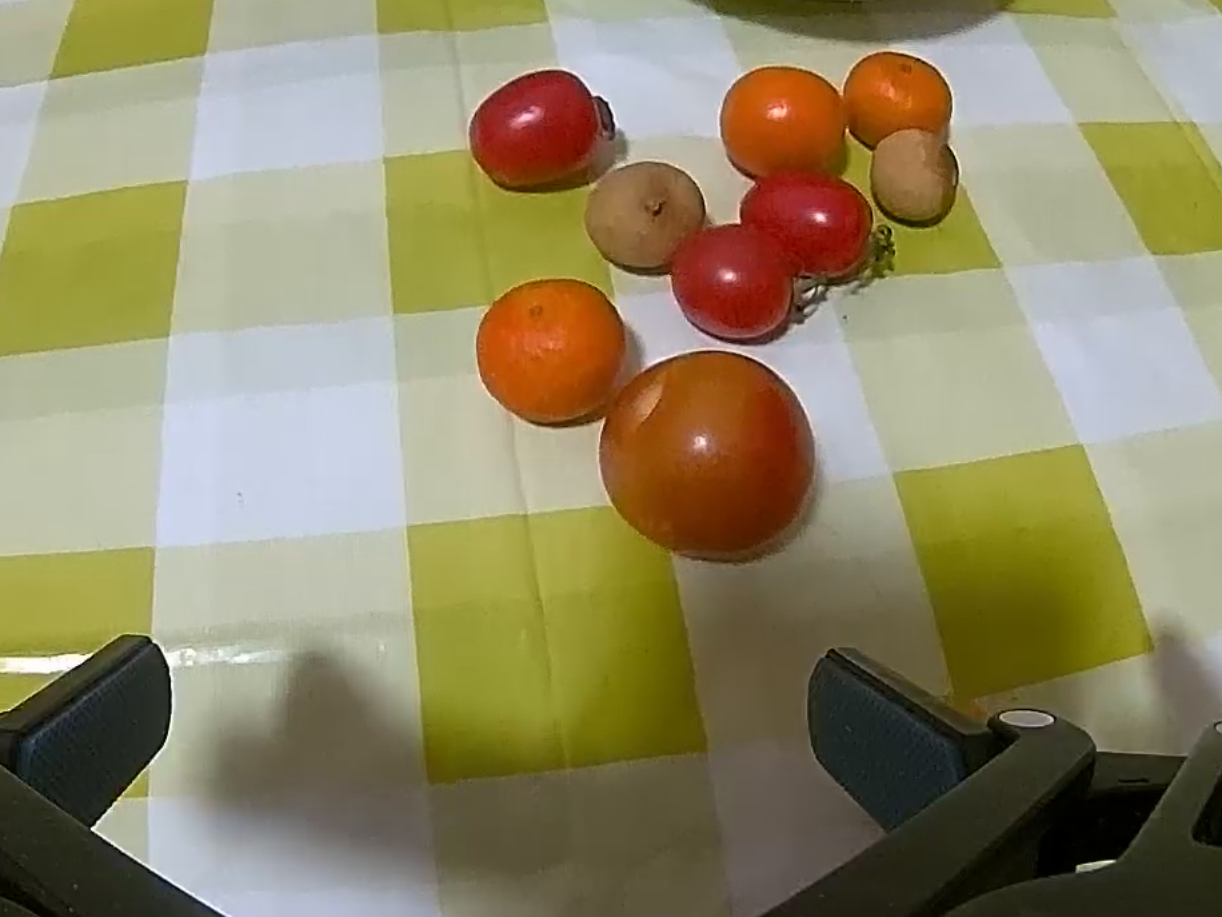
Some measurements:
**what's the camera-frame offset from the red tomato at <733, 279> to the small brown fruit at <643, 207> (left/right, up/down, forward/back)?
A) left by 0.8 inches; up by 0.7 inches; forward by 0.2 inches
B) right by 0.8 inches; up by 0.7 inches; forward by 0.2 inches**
A) left by 0.8 inches; up by 0.7 inches; forward by 0.2 inches

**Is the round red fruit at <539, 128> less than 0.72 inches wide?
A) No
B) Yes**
A) No

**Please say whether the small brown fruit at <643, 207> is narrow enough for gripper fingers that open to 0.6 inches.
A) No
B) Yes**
A) No

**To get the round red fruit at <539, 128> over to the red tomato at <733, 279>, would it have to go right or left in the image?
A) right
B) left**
A) right

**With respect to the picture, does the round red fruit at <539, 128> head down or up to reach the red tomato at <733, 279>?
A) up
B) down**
B) down

